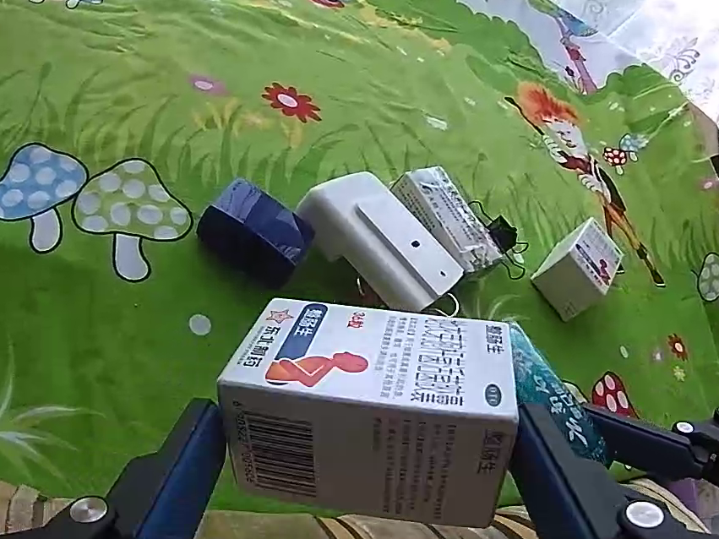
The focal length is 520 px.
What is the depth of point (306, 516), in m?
0.18
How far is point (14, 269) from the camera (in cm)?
18.5
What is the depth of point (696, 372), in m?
0.42
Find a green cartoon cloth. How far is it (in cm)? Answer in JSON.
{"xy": [36, 109], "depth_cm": 22.9}
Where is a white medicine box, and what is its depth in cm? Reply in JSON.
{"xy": [374, 413], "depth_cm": 10.6}
